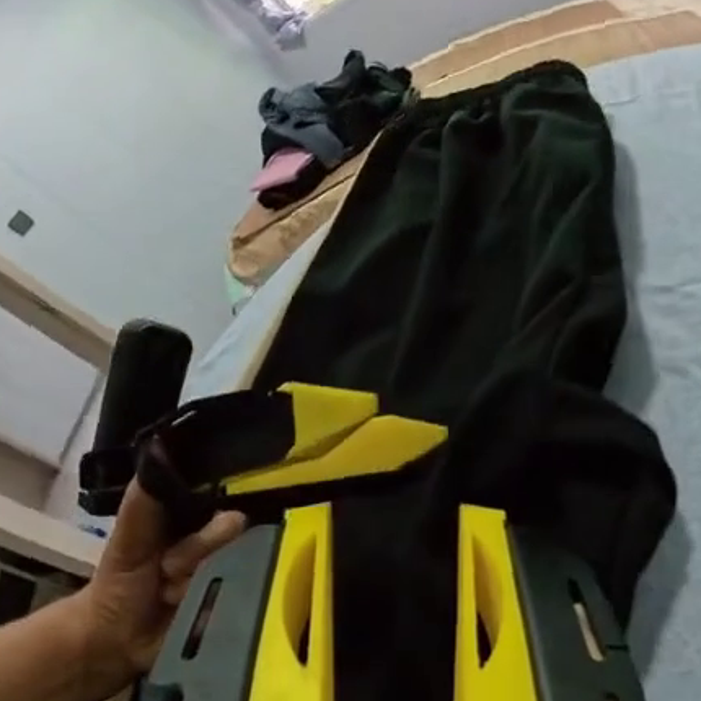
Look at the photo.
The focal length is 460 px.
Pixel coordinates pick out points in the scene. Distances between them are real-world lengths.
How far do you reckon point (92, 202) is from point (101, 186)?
Approx. 0.14 meters.
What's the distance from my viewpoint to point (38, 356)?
Approx. 3.07 meters.
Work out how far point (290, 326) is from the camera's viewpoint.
Approx. 0.53 meters.
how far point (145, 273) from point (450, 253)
Approx. 3.28 meters.
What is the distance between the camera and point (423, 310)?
Approx. 0.43 meters.
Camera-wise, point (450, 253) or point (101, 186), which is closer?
Point (450, 253).
